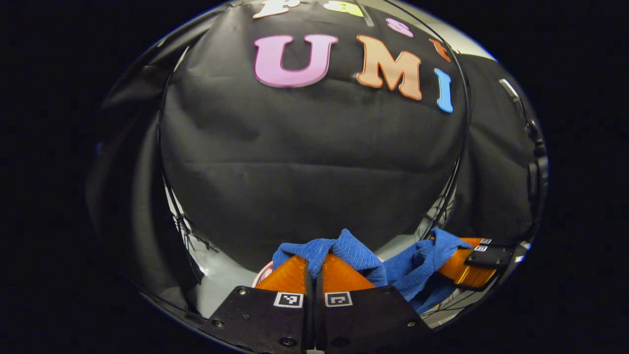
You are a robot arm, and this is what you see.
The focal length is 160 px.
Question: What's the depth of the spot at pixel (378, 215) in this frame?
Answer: 24.9 in from the camera.

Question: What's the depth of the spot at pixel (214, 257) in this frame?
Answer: 32.9 in from the camera.

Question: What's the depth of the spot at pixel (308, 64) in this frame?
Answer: 14.7 in from the camera.

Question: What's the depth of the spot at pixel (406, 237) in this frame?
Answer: 41.3 in from the camera.

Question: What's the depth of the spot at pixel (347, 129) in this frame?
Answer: 18.8 in from the camera.

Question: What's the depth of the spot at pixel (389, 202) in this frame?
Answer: 24.1 in from the camera.

